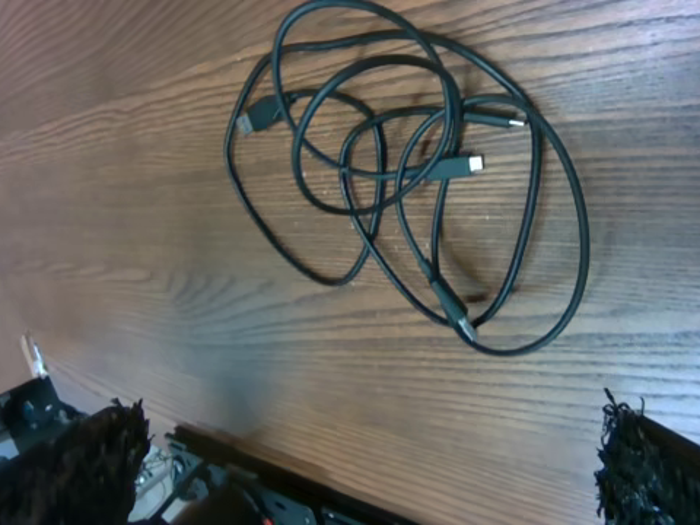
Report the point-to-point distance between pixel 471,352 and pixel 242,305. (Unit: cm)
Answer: about 21.1 centimetres
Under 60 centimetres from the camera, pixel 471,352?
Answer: yes
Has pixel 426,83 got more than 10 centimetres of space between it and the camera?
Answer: yes
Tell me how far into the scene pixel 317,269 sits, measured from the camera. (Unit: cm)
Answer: about 34.2 centimetres
